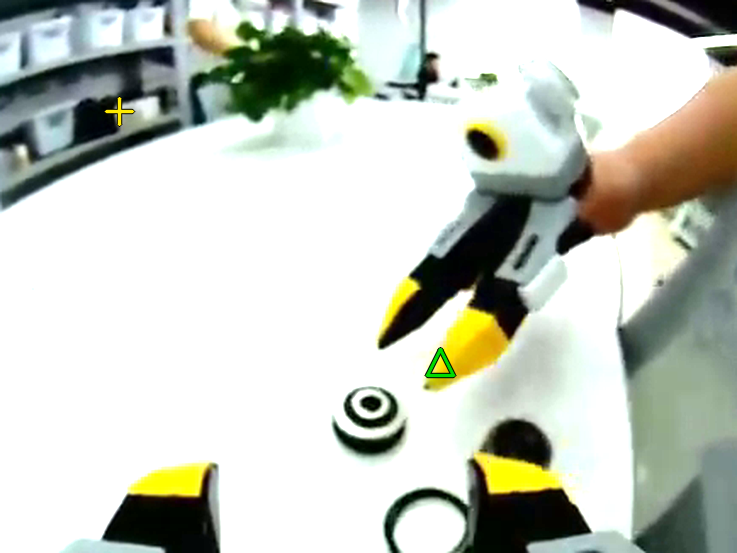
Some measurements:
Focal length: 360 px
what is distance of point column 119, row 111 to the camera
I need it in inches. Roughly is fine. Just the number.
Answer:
66
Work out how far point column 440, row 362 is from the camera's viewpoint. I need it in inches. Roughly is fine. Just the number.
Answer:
7
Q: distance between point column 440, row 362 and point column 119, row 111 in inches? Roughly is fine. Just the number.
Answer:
95
